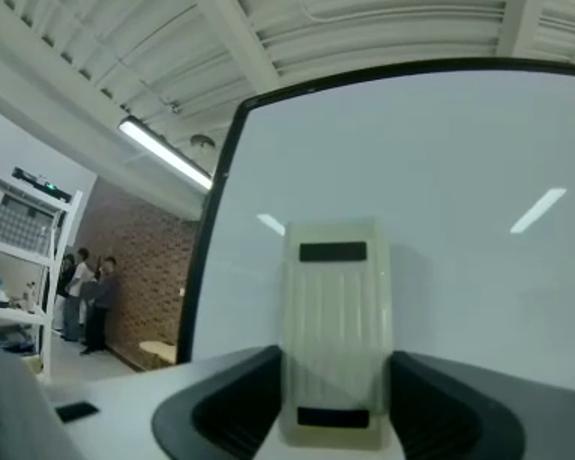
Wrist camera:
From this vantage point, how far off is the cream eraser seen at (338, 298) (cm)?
10.0 centimetres
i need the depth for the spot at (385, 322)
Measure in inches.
3.6 inches
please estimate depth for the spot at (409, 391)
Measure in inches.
2.9 inches
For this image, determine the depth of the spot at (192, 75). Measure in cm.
160.4 centimetres
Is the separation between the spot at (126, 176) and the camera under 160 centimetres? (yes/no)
no
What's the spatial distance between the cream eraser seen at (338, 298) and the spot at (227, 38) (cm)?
156.1 centimetres
